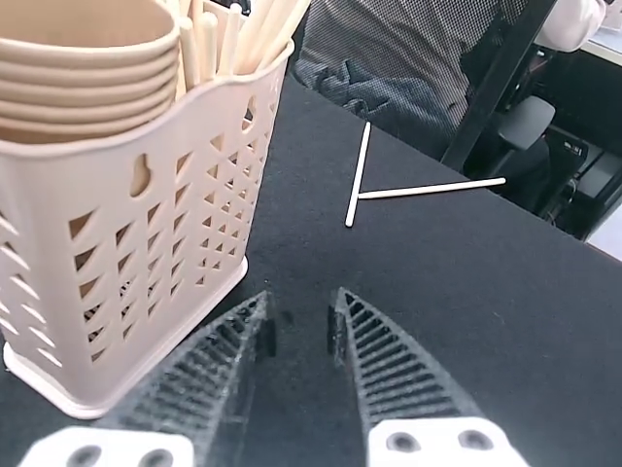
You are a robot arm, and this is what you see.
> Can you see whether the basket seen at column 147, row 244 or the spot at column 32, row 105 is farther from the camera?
Looks like the basket seen at column 147, row 244.
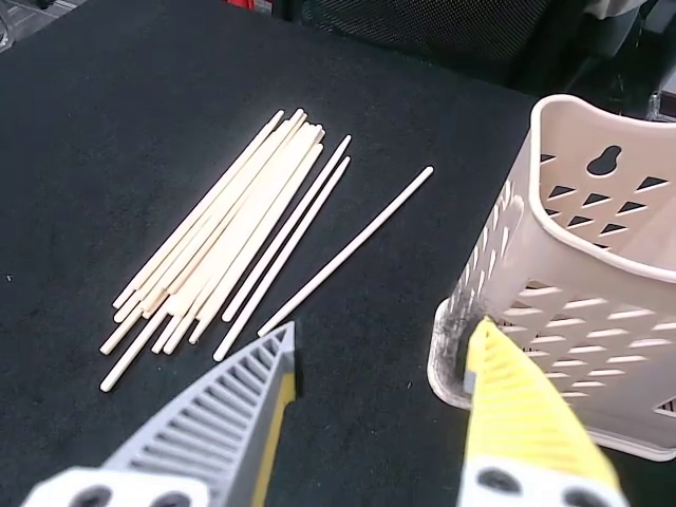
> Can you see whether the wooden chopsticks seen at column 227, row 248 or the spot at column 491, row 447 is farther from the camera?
Looks like the wooden chopsticks seen at column 227, row 248.
